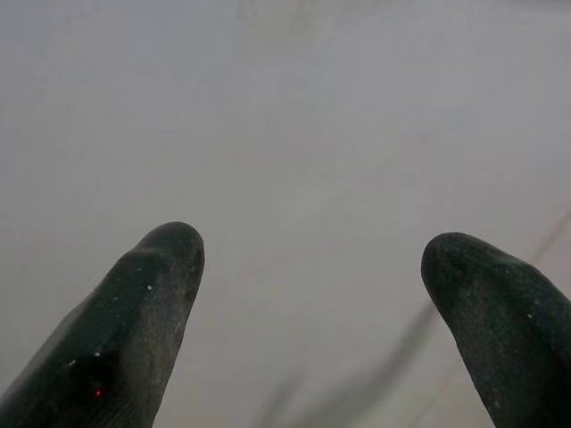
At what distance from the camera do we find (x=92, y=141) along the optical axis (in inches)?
7.15

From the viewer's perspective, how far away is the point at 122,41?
15.4cm

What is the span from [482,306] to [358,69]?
13.2 centimetres

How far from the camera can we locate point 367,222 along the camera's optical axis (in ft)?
0.769

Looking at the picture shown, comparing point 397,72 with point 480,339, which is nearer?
point 480,339

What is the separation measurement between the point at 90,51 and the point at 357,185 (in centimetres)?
15.0

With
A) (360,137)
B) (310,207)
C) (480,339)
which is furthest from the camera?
(310,207)

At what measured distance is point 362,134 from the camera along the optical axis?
0.195 metres

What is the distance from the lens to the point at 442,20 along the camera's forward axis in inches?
6.40

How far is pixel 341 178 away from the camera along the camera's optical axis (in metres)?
0.212

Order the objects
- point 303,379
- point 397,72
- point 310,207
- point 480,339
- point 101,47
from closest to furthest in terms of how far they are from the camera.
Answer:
point 480,339
point 101,47
point 397,72
point 310,207
point 303,379

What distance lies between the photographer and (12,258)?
0.222 m

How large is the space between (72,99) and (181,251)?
12.9cm

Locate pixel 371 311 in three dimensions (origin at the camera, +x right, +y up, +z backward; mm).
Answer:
(67, -80, -293)

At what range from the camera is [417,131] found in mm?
197

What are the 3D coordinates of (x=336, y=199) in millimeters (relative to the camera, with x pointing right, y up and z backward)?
(29, 8, -220)

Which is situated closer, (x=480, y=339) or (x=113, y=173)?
(x=480, y=339)

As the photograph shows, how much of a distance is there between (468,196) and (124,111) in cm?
20.4

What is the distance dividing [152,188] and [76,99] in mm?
57

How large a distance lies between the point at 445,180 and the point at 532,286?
0.533ft

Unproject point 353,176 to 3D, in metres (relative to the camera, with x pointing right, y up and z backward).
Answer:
(0.038, 0.022, -0.211)

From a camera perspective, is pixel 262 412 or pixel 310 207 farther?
pixel 262 412

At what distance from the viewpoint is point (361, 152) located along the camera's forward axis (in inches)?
7.95
